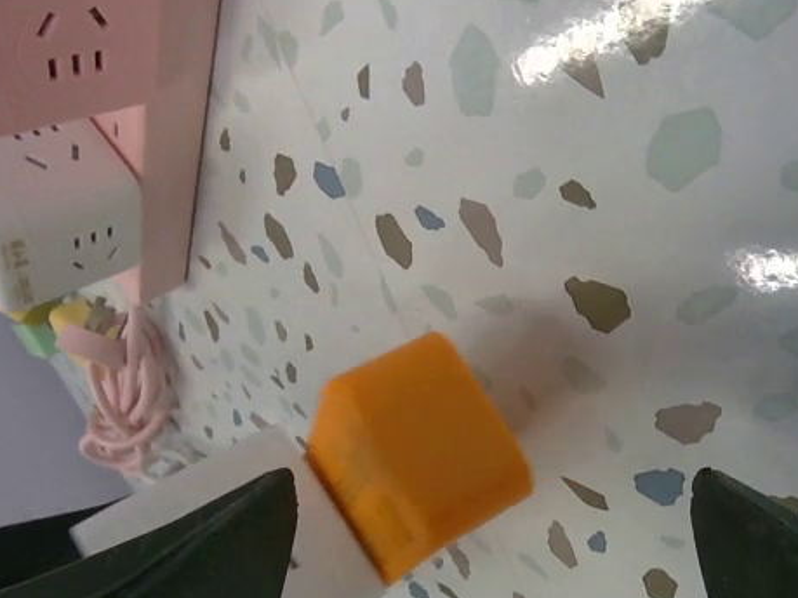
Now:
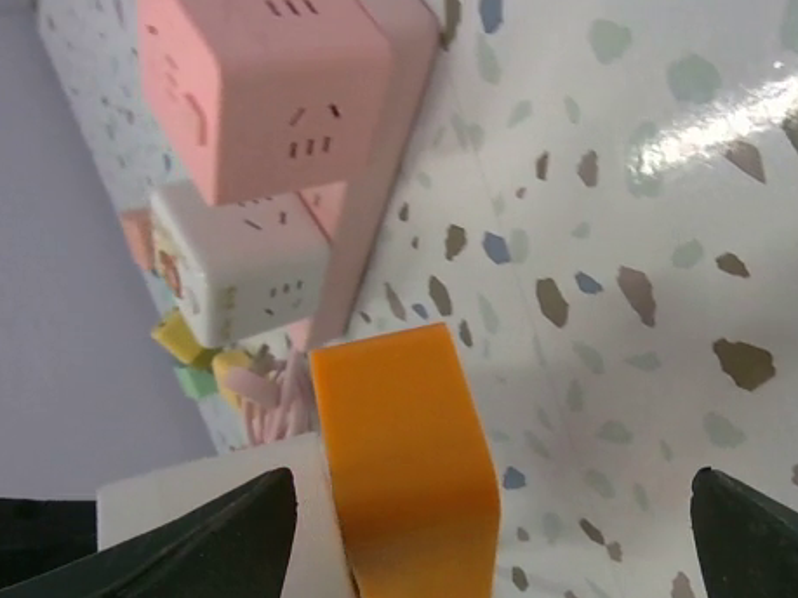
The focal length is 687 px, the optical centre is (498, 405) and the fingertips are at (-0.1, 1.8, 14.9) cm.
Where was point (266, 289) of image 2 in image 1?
[67, 240]
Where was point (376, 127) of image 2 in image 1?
[161, 37]
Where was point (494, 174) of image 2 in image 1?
[314, 92]
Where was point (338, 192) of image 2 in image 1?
[136, 118]
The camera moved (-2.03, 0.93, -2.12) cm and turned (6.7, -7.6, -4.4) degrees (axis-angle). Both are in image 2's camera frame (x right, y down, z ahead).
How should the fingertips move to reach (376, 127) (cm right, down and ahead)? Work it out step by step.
Match in image 1: (161, 37)
Lens distortion: small
With the camera's turn undone = (161, 37) rotated by (-6.7, 7.6, 4.4) degrees = (305, 131)
Disparity in x = 305 − 376 = -71 px
Pixels from centre = 305 − 498 = -193 px
Depth = (focal length × move right − pixels from centre × move ahead) / disparity = (687 × (-2.03) − (-193) × (-2.12)) / (-71) = (-1394.61 − 409.16) / (-71) = -1803.77 / (-71) = 25.4 cm
Right of the camera = (x − centre x) × depth / focal length = (376 − 498) × 25.4 / 687 = -4.5 cm
Down from the camera = (y − centre y) × depth / focal length = (127 − 405) × 25.4 / 687 = -10.3 cm
From the fingertips = (right, down, depth) − fingertips = (-4.5, -10.3, 25.4) − (-0.1, 1.8, 14.9) = (-4.4, -12.1, 10.5) cm
Would the fingertips close on that exact spot? no
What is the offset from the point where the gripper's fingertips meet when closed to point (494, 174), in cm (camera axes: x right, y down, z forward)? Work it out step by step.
Match in image 1: (314, 92)
Lens distortion: small
With the camera's turn undone = (314, 92) rotated by (-6.7, 7.6, 4.4) degrees = (434, 182)
Disparity in x = 434 − 494 = -60 px
Pixels from centre = 434 − 498 = -64 px
Depth = (focal length × move right − pixels from centre × move ahead) / disparity = (687 × (-2.03) − (-64) × (-2.12)) / (-60) = (-1394.61 − 135.68) / (-60) = -1530.29 / (-60) = 25.5 cm
Right of the camera = (x − centre x) × depth / focal length = (494 − 498) × 25.5 / 687 = -0.1 cm
Down from the camera = (y − centre y) × depth / focal length = (174 − 405) × 25.5 / 687 = -8.6 cm
From the fingertips = (right, down, depth) − fingertips = (-0.1, -8.6, 25.5) − (-0.1, 1.8, 14.9) = (0.0, -10.4, 10.6) cm
Would the fingertips close on that exact spot? no
